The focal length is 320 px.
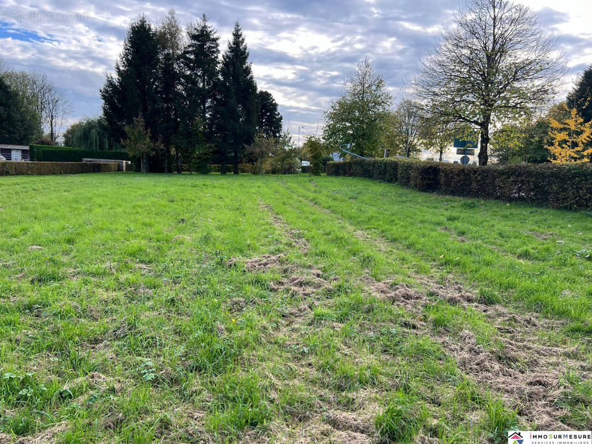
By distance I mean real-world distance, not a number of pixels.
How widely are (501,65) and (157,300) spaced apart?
18336 millimetres

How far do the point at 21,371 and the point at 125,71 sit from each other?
107 feet

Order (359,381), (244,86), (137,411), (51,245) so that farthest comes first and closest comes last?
(244,86) > (51,245) > (359,381) > (137,411)

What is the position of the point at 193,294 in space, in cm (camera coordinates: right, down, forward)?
(-120, 85, 372)

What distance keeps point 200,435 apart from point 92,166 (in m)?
31.8

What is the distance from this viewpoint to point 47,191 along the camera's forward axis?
38.5 ft

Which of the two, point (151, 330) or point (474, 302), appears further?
point (474, 302)

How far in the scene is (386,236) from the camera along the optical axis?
22.1ft

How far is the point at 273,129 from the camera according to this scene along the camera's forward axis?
1719 inches

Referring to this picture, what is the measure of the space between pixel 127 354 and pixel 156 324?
47 centimetres

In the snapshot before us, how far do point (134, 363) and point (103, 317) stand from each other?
3.11 ft

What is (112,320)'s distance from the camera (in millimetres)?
3090

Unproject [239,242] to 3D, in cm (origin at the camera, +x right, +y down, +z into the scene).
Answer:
(-105, 38, 586)

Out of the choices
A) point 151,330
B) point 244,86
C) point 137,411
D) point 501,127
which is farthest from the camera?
point 244,86

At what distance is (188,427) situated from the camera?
1934mm

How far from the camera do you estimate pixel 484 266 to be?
188 inches

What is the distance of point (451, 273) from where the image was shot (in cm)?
465

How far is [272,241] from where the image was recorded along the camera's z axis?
620 centimetres

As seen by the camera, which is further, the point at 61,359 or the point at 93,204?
the point at 93,204

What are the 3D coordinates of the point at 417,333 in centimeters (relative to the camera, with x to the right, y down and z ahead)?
(117, 107, 307)

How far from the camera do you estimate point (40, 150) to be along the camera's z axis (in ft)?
115

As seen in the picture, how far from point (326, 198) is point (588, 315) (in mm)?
9913
